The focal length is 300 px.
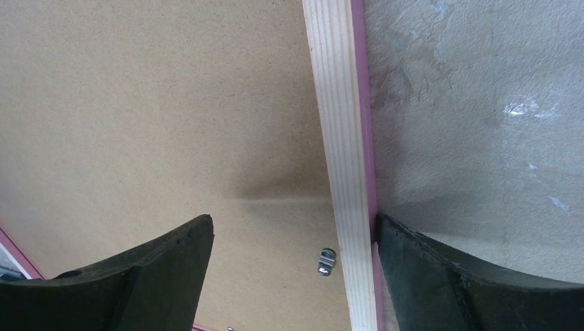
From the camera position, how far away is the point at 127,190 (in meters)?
0.225

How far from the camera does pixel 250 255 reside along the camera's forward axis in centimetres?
21.0

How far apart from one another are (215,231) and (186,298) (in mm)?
100

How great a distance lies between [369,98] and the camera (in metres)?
0.120

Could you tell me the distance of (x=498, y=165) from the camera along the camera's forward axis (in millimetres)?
116

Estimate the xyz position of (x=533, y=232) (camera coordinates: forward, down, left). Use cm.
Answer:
(12.5, 2.6, -10.0)

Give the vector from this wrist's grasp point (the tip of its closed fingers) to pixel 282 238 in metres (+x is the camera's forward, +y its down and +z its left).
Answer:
(0.038, 0.016, 0.008)

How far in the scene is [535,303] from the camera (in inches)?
1.97

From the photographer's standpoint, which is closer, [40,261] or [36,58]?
[36,58]

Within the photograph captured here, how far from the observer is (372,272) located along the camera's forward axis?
0.490 ft

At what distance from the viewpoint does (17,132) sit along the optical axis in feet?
0.784

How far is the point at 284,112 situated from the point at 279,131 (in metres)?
0.010

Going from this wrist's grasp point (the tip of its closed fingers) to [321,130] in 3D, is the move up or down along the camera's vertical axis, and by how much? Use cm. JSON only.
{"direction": "up", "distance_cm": 4.3}

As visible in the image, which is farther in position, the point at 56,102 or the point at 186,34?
the point at 56,102

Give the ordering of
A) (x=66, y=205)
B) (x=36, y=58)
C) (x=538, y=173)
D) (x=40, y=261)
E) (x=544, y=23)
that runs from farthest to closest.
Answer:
1. (x=40, y=261)
2. (x=66, y=205)
3. (x=36, y=58)
4. (x=538, y=173)
5. (x=544, y=23)

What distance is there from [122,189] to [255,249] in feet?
0.377

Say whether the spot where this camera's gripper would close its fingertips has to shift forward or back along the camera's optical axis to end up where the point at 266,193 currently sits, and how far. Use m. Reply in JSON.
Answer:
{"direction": "forward", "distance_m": 0.022}

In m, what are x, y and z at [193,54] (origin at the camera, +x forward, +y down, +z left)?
(0.138, -0.054, 0.048)

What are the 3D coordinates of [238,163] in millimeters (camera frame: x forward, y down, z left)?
(167, -3, 33)

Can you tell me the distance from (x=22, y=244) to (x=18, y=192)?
13.9 cm

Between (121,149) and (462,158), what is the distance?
0.203 meters

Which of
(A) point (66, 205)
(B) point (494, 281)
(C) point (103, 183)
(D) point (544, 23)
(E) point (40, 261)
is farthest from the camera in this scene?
(E) point (40, 261)

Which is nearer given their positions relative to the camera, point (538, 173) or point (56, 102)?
point (538, 173)

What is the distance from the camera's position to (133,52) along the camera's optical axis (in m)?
0.152

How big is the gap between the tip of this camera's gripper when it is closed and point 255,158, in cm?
4.0

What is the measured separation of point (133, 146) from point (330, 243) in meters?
0.141

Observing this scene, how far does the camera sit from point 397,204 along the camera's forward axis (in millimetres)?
143
